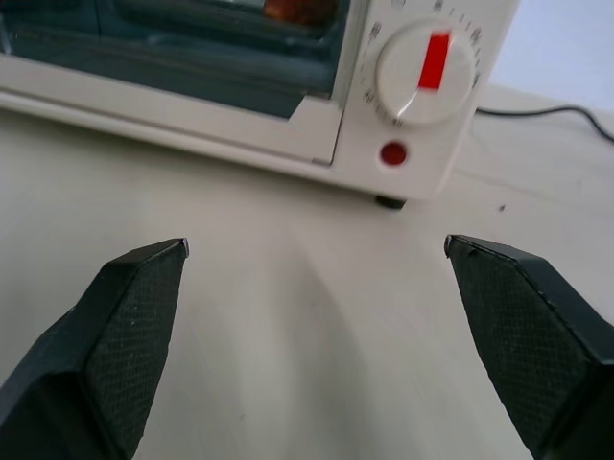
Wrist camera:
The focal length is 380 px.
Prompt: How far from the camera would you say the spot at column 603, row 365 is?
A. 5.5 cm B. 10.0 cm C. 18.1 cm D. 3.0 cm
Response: A

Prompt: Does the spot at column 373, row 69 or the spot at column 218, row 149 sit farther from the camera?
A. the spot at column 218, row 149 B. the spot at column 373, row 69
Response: A

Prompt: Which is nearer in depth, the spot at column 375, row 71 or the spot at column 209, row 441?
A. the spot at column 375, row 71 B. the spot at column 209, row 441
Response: B

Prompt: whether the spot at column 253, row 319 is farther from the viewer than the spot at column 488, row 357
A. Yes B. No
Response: A

